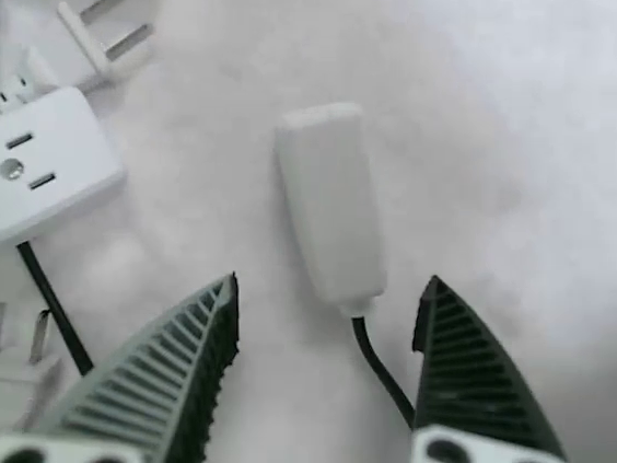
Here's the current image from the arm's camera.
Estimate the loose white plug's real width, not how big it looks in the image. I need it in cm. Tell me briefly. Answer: Side to side, the width of the loose white plug is about 2.7 cm.
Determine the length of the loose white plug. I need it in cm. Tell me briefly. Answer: The longest side of the loose white plug is approximately 6.7 cm.
